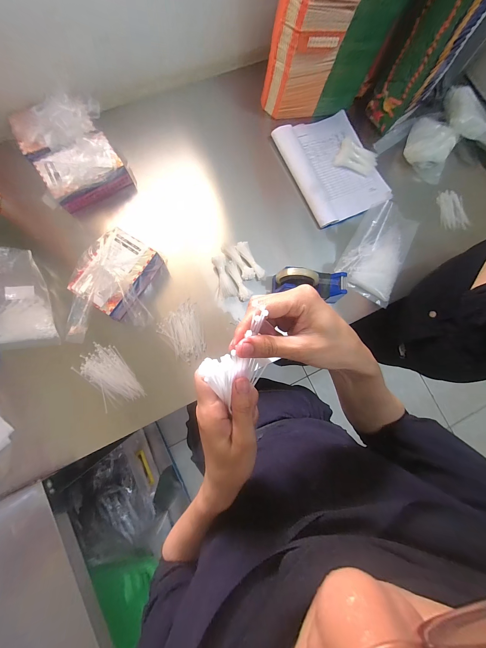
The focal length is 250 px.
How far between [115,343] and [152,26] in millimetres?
924

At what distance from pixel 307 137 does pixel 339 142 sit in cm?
9.4

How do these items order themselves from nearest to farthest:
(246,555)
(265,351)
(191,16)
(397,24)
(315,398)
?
1. (265,351)
2. (246,555)
3. (315,398)
4. (397,24)
5. (191,16)

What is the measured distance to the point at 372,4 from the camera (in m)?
0.54

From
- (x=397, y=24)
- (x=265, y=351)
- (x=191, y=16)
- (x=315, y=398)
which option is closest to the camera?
(x=265, y=351)

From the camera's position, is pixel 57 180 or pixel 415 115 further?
pixel 415 115

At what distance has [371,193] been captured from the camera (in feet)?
2.28

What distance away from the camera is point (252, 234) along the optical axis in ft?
4.08

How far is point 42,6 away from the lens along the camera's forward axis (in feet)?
1.68

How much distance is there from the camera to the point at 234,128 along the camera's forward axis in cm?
93.5

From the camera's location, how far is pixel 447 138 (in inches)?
28.52

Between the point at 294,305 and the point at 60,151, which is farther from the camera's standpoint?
the point at 60,151

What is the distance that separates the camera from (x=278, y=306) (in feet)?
0.66

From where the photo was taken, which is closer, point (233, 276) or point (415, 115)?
point (233, 276)

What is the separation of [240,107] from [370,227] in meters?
0.67

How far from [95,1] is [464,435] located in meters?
2.50

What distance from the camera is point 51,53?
562 mm

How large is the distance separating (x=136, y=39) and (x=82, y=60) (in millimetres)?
157

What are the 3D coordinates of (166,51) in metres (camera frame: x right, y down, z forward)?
(-0.215, -0.770, 0.699)

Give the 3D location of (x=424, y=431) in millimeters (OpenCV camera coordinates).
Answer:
(216, 127, 293)

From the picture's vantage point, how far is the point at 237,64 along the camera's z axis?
0.76m

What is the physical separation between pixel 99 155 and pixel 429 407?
174.4cm

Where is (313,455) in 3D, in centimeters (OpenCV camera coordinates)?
(8.1, 15.0, 28.3)
